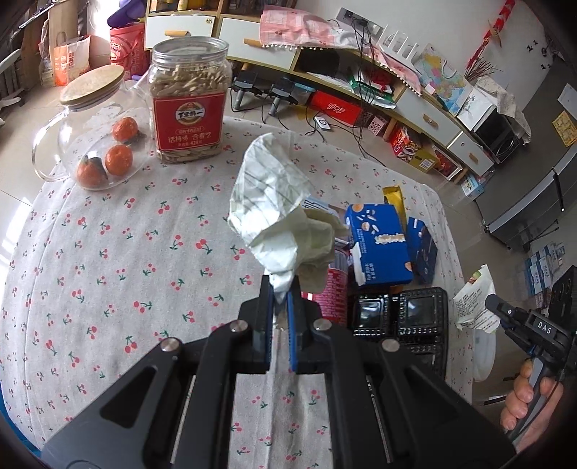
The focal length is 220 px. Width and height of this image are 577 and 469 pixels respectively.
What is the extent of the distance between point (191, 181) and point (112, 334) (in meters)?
0.189

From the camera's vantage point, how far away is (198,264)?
0.664 ft

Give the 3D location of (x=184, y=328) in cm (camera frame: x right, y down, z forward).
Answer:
(-8.4, 9.0, 16.9)

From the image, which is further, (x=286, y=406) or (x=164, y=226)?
(x=164, y=226)

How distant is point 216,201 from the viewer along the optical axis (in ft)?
0.792

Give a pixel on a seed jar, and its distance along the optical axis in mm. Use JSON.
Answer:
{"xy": [189, 101], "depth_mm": 185}

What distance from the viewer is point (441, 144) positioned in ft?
3.218

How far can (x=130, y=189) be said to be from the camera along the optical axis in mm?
215

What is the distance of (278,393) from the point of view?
0.161m

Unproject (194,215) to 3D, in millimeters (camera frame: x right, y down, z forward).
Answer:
(-91, -13, 226)

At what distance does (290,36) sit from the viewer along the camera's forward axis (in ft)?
2.151

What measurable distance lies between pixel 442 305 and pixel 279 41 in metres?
1.002

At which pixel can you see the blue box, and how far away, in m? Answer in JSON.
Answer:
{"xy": [379, 245], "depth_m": 0.201}

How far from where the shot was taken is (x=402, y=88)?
0.792 m

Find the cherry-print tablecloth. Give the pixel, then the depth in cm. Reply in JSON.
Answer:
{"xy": [126, 252], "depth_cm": 18.3}

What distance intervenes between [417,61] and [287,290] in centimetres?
138.3

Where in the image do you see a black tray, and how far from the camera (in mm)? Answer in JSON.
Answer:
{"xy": [400, 314], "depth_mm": 181}

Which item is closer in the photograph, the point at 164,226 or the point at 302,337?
the point at 302,337

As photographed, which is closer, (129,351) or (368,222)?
(129,351)

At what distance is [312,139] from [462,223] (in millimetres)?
1255

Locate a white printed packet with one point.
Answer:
(474, 307)

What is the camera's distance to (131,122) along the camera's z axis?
0.768 ft
